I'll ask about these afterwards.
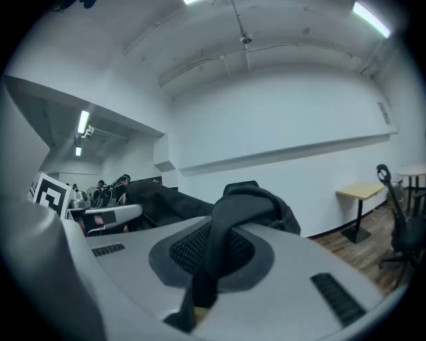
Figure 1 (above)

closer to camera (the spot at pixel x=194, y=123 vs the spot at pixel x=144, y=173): spot at pixel x=194, y=123
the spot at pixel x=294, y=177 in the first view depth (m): 1.15
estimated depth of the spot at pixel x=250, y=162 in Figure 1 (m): 1.39
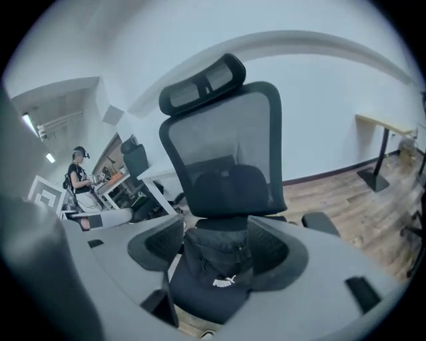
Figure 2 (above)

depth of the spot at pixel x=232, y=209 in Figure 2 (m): 0.43
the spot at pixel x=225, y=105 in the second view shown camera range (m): 0.33
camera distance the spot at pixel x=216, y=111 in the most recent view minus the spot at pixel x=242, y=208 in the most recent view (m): -0.07
